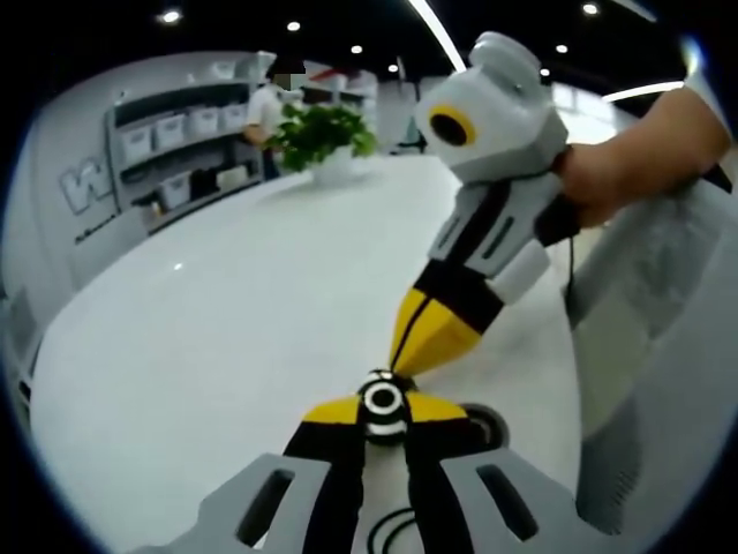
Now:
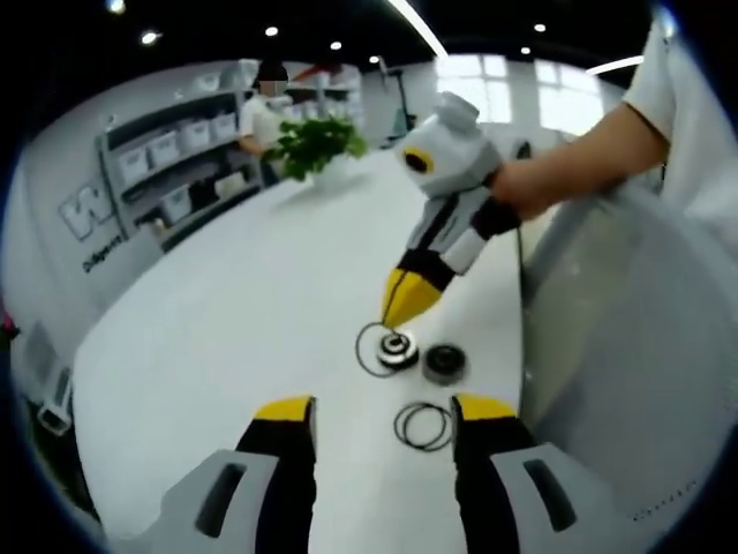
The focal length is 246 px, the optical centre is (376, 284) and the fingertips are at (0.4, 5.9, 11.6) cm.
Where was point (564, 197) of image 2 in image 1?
[637, 197]
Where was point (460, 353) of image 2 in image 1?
[497, 422]
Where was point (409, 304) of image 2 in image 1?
[433, 348]
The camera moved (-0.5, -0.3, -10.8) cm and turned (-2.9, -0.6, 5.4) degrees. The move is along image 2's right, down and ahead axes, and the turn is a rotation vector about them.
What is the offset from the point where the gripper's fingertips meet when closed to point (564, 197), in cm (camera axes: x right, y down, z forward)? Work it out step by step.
Match in image 1: (637, 197)
Lens distortion: too large to triangulate
Depth by eye ≈ 17.6 cm
Right of the camera ≈ 18.3 cm
Down from the camera ≈ -8.4 cm
Offset = (right, down, depth) - fingertips = (18.3, -8.4, 17.6) - (0.4, 5.9, 11.6) = (17.9, -14.3, 6.0) cm
Between the fingers? no
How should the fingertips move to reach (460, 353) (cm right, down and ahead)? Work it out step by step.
Match in image 1: (497, 422)
Lens distortion: too large to triangulate
Depth by eye ≈ 21.5 cm
Right of the camera ≈ 7.9 cm
Down from the camera ≈ 6.5 cm
Offset = (right, down, depth) - fingertips = (7.9, 6.5, 21.5) - (0.4, 5.9, 11.6) = (7.5, 0.6, 9.9) cm
Between the fingers? no
